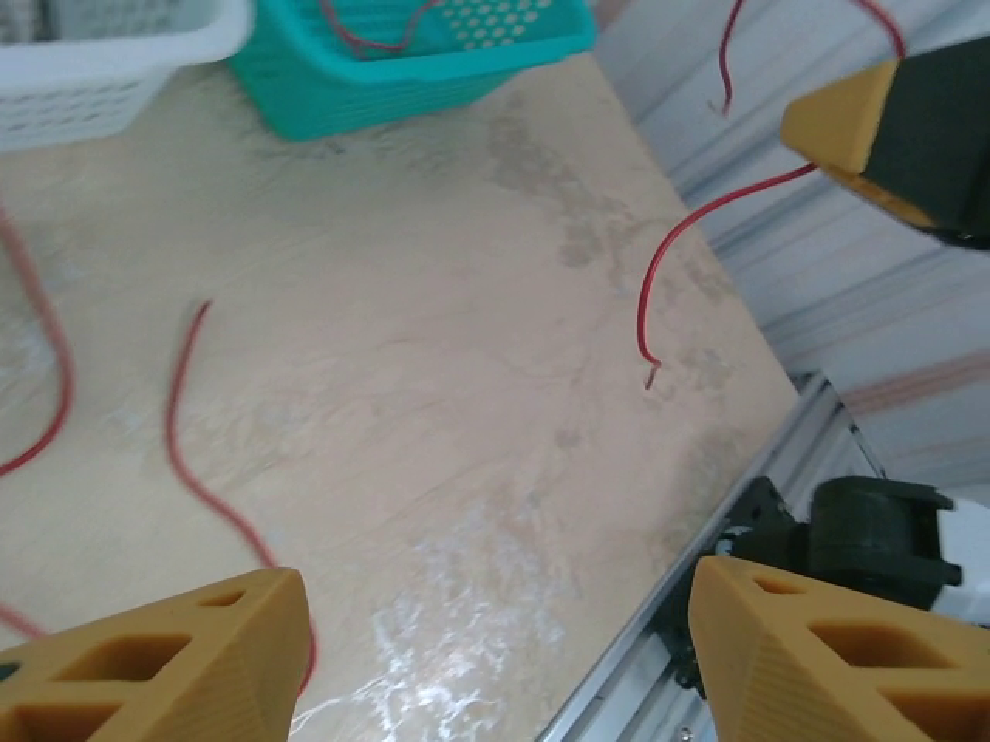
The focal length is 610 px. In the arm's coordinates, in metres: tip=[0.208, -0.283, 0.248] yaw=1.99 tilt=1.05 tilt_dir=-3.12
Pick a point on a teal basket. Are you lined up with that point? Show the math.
Teal basket: pixel (311, 88)
Going straight down, the gripper lands at: (200, 638)
Gap right in the picture ≈ -0.014 m (measured in the arm's xy plane; from this camera angle, the point appears right of the landing spot)
Gap up in the picture ≈ 0.266 m
Picture right, in the arm's axes = (cos(yaw), sin(yaw)) = (cos(1.99), sin(1.99)) = (-0.407, 0.913)
Picture up, in the arm's axes = (-sin(yaw), cos(yaw)) = (-0.913, -0.407)
Move = gap right × picture right + gap up × picture up = -0.014 × (-0.407, 0.913) + 0.266 × (-0.913, -0.407) = (-0.237, -0.121) m
Goal = tip + move = (0.208, -0.283) + (-0.237, -0.121) = (-0.029, -0.404) m
Distance to move = √((-0.237)² + (-0.121)²) = 0.266 m
Lined up (within 0.02 m)? 0.266 ≥ 0.02, so no
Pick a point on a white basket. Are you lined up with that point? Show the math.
White basket: pixel (126, 62)
Going straight down, the gripper lands at: (200, 638)
Gap right in the picture ≈ -0.088 m
Gap up in the picture ≈ 0.194 m
Picture right, in the arm's axes = (cos(yaw), sin(yaw)) = (cos(1.99), sin(1.99)) = (-0.407, 0.913)
Picture up, in the arm's axes = (-sin(yaw), cos(yaw)) = (-0.913, -0.407)
Move = gap right × picture right + gap up × picture up = -0.088 × (-0.407, 0.913) + 0.194 × (-0.913, -0.407) = (-0.141, -0.159) m
Goal = tip + move = (0.208, -0.283) + (-0.141, -0.159) = (0.067, -0.442) m
Distance to move = √((-0.141)² + (-0.159)²) = 0.213 m
Lined up (within 0.02 m)? 0.213 ≥ 0.02, so no
